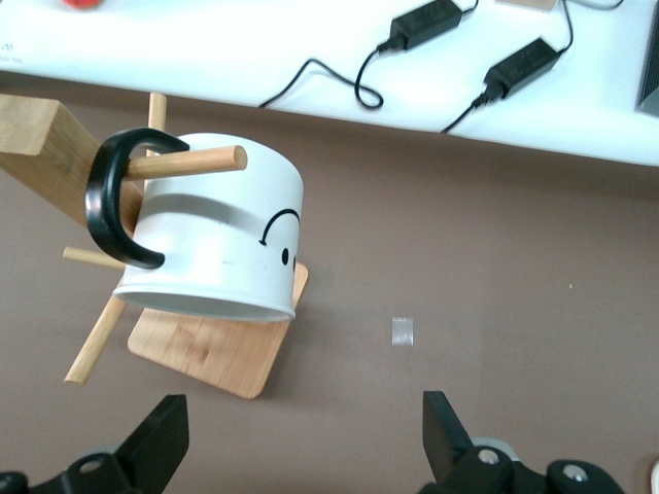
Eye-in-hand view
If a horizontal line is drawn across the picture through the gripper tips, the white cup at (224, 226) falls above it.
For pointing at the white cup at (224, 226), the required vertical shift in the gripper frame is up.
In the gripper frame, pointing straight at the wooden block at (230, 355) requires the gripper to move down.
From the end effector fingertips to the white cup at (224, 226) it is 3.5 inches.
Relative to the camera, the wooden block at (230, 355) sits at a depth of 17.2 inches.
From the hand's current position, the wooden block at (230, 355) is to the left.
